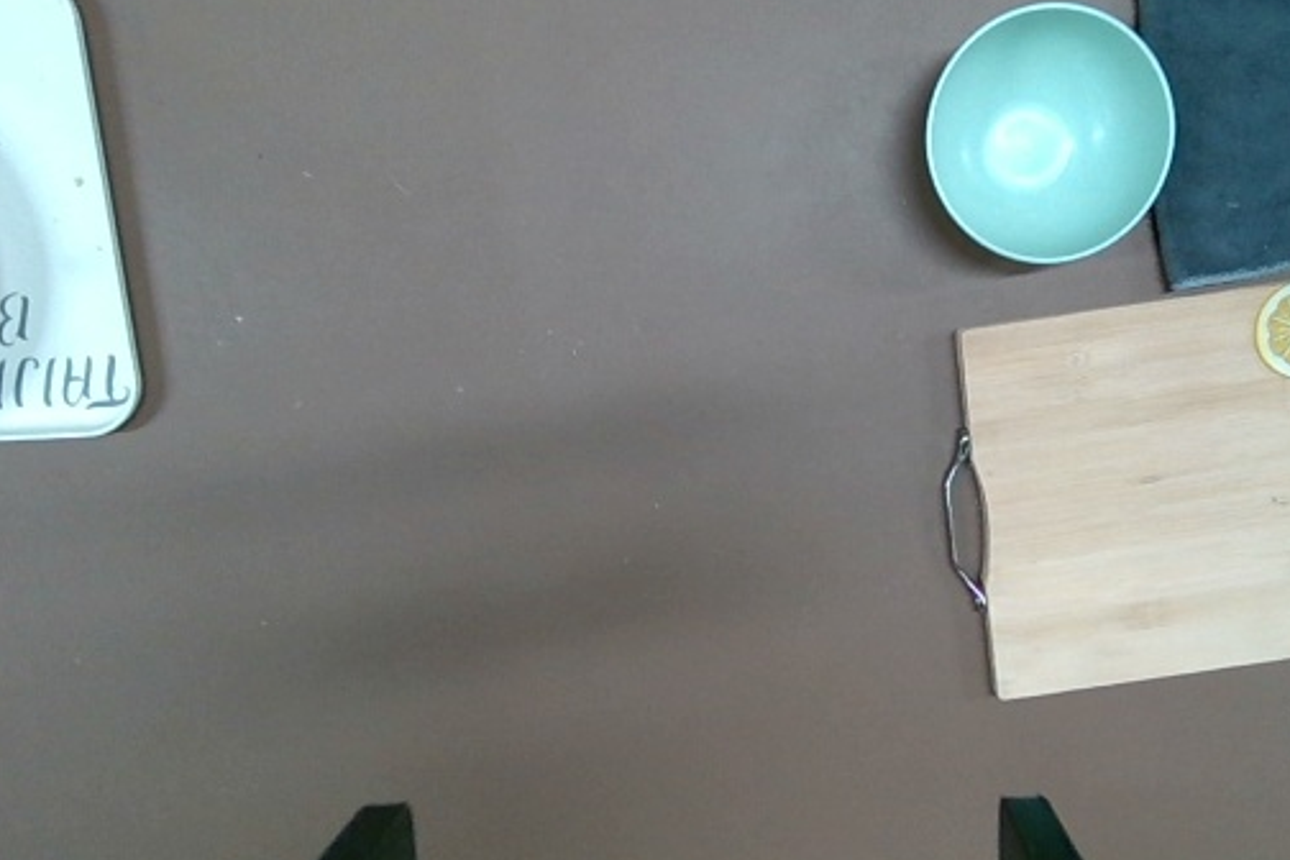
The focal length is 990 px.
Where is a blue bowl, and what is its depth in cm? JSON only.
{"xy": [1053, 106], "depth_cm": 56.0}
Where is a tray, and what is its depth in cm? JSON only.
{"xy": [44, 367], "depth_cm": 57.9}
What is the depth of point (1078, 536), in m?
0.609
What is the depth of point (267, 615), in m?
0.613
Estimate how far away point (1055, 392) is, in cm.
59.2
